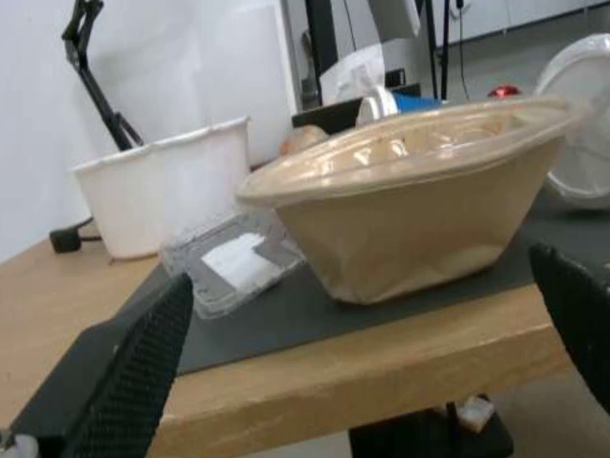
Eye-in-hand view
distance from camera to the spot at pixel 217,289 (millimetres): 316
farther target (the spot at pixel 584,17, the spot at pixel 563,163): spot at pixel 584,17
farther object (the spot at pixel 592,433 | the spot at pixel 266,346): spot at pixel 592,433
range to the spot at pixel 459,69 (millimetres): 2810
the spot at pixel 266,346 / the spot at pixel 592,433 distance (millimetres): 1274
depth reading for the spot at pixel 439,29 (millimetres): 2492
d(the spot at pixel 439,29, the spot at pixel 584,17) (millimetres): 1163
